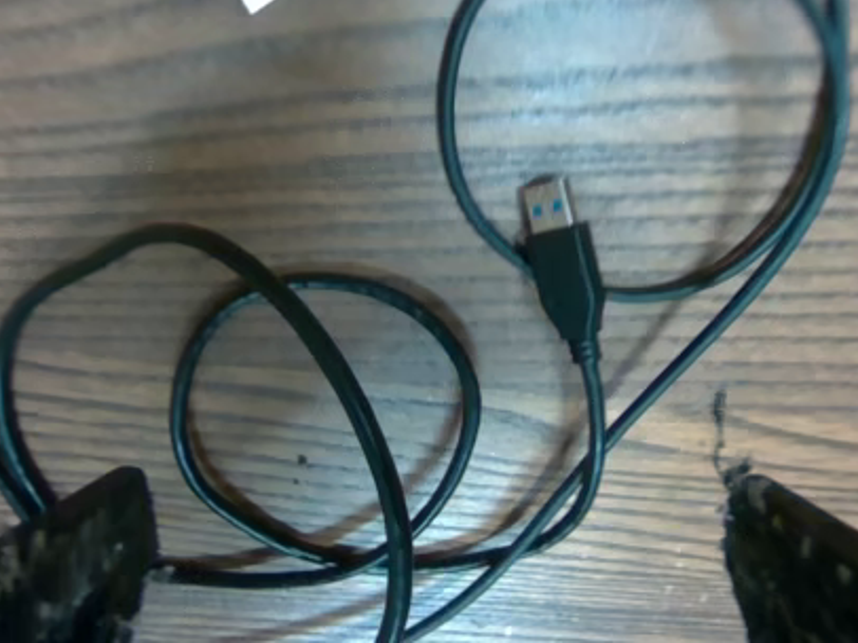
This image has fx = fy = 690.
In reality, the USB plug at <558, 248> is 1.6 cm wide.
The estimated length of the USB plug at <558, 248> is 5.0 cm.
